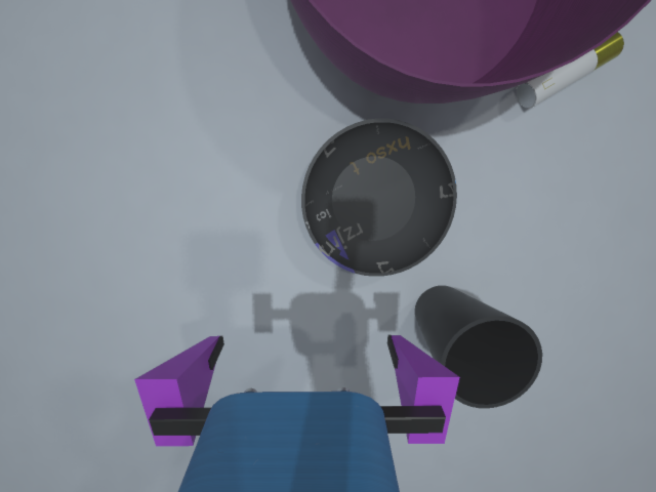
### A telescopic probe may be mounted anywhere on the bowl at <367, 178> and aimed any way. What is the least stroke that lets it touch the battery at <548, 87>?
82 millimeters

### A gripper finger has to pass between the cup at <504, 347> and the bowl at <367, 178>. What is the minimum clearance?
35 millimeters

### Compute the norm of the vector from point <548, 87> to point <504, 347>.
196 millimeters

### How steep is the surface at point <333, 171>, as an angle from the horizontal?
33 degrees

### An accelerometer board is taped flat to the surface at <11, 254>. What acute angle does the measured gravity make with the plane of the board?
90 degrees

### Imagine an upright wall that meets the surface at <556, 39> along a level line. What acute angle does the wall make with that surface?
11 degrees

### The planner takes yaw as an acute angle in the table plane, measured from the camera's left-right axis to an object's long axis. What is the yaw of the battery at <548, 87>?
31 degrees

